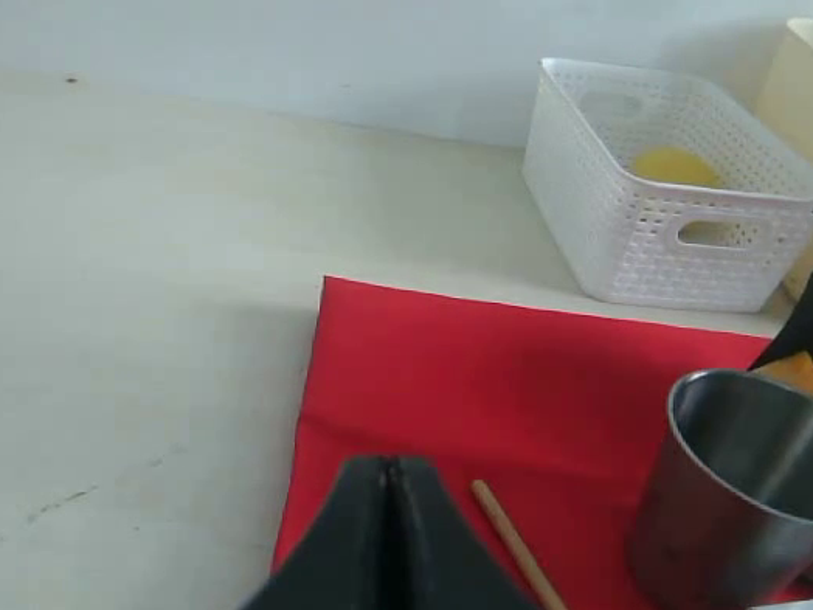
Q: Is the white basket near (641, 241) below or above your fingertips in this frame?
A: above
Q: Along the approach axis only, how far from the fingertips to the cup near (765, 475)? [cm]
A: 17.3 cm
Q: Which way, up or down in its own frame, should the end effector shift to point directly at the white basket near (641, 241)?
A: down
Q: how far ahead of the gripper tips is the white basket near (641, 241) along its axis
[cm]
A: 34.3 cm
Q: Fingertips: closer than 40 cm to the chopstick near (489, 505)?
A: yep
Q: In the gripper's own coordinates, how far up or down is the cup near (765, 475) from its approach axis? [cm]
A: down by 10.5 cm
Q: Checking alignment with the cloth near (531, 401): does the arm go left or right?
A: right
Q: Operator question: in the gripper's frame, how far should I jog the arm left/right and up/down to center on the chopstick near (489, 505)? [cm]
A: right by 4.4 cm, down by 12.5 cm
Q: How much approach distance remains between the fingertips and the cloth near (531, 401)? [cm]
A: 24.8 cm
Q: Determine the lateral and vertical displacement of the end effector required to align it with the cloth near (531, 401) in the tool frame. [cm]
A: right by 7.3 cm, down by 10.9 cm
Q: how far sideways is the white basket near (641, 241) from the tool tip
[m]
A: right by 0.152 m
